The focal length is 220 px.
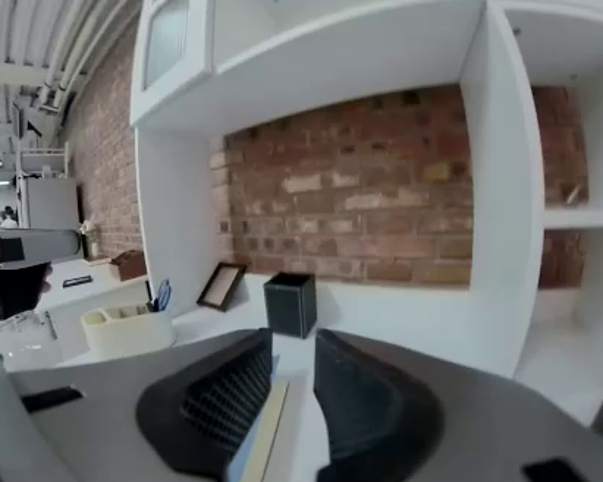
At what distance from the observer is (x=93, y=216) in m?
1.472

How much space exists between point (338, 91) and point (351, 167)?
0.187 m

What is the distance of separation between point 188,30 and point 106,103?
1655mm

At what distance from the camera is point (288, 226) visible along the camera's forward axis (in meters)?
0.633

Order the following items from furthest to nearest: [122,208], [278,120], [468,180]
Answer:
[122,208]
[278,120]
[468,180]

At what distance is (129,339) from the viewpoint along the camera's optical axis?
336 millimetres

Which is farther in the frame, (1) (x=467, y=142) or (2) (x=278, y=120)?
(2) (x=278, y=120)

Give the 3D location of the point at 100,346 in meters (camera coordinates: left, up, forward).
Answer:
(0.347, -0.195, 0.288)

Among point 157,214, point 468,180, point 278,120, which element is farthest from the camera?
point 278,120

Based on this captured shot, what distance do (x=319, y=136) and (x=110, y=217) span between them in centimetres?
157.7

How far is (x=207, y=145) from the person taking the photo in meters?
0.620

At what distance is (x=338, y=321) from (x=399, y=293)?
16.0cm

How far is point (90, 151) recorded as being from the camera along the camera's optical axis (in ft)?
4.509

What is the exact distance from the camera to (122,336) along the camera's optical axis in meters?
0.324

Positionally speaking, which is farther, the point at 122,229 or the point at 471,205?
the point at 122,229

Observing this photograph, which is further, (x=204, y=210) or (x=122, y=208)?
(x=122, y=208)

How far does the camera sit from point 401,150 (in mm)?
462

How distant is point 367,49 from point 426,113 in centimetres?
24.9

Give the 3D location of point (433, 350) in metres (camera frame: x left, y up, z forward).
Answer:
(-0.270, -0.230, 0.401)

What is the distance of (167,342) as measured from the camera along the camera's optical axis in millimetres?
406

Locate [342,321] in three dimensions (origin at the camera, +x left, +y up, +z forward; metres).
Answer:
(-0.098, -0.194, 0.516)

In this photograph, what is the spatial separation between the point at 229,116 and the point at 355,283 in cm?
52.9

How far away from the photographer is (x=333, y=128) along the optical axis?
0.517 m
